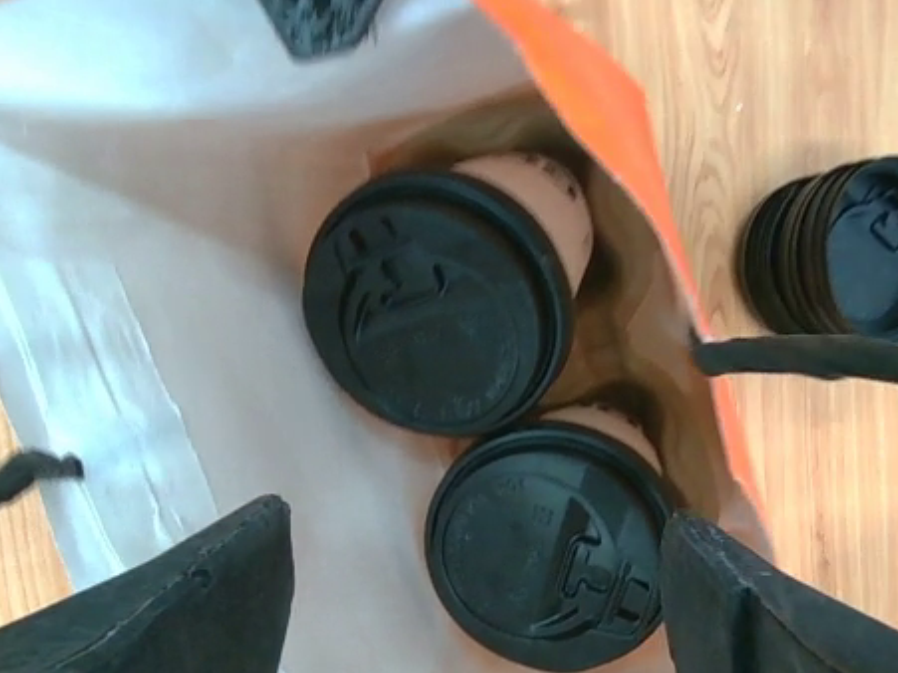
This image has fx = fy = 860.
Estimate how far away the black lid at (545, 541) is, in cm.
31.3
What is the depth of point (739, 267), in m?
0.468
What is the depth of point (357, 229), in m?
0.280
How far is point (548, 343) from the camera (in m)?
0.283
